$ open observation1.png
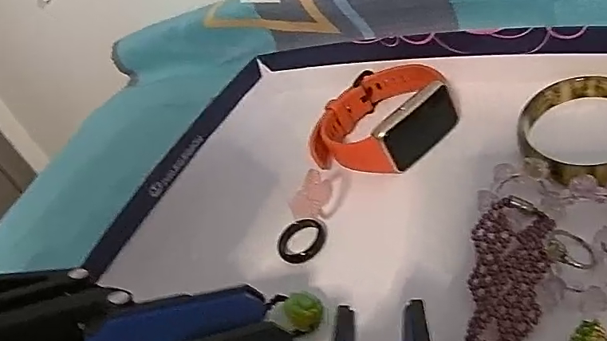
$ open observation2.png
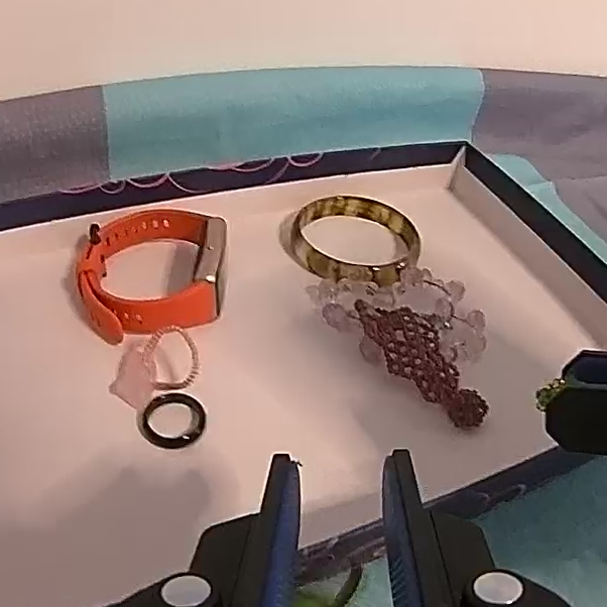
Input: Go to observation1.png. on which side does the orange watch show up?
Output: right
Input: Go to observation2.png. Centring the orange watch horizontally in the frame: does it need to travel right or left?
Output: right
